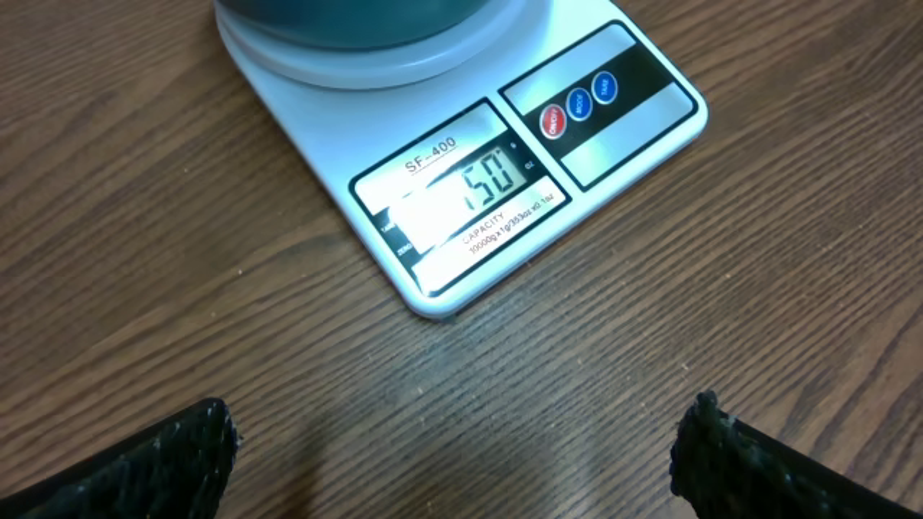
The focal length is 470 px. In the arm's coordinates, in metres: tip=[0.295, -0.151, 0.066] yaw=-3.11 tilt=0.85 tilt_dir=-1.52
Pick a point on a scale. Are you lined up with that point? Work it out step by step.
Scale: pixel (332, 130)
Going straight down, the gripper lands at: (465, 438)
Offset right in the picture ≈ -0.053 m
Offset up in the picture ≈ 0.114 m
Picture right, in the arm's axes = (cos(yaw), sin(yaw)) = (cos(-3.11), sin(-3.11)) = (-1.000, -0.032)
Picture up, in the arm's axes = (-sin(yaw), cos(yaw)) = (0.032, -1.000)
Move = offset right × picture right + offset up × picture up = -0.053 × (-1.000, -0.032) + 0.114 × (0.032, -1.000) = (0.057, -0.112) m
Target = tip + move = (0.295, -0.151) + (0.057, -0.112) = (0.352, -0.263) m
Length of the move = √(0.057² + (-0.112)²) = 0.126 m
Lined up (within 0.02 m)? 0.126 ≥ 0.02, so no
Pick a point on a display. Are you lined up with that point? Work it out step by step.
Display: pixel (460, 195)
Going straight down, the gripper lands at: (465, 438)
Offset right in the picture ≈ -0.002 m
Offset up in the picture ≈ 0.086 m
Picture right, in the arm's axes = (cos(yaw), sin(yaw)) = (cos(-3.11), sin(-3.11)) = (-1.000, -0.032)
Picture up, in the arm's axes = (-sin(yaw), cos(yaw)) = (0.032, -1.000)
Move = offset right × picture right + offset up × picture up = -0.002 × (-1.000, -0.032) + 0.086 × (0.032, -1.000) = (0.005, -0.086) m
Target = tip + move = (0.295, -0.151) + (0.005, -0.086) = (0.300, -0.237) m
Length of the move = √(0.005² + (-0.086)²) = 0.086 m
Lined up (within 0.02 m)? 0.086 ≥ 0.02, so no
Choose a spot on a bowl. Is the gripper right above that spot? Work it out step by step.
Bowl: pixel (361, 22)
Going straight down, the gripper lands at: (465, 438)
Offset right in the picture ≈ -0.035 m
Offset up in the picture ≈ 0.128 m
Picture right, in the arm's axes = (cos(yaw), sin(yaw)) = (cos(-3.11), sin(-3.11)) = (-1.000, -0.032)
Picture up, in the arm's axes = (-sin(yaw), cos(yaw)) = (0.032, -1.000)
Move = offset right × picture right + offset up × picture up = -0.035 × (-1.000, -0.032) + 0.128 × (0.032, -1.000) = (0.039, -0.127) m
Target = tip + move = (0.295, -0.151) + (0.039, -0.127) = (0.334, -0.278) m
Length of the move = √(0.039² + (-0.127)²) = 0.133 m
Lined up (within 0.02 m)? 0.133 ≥ 0.02, so no
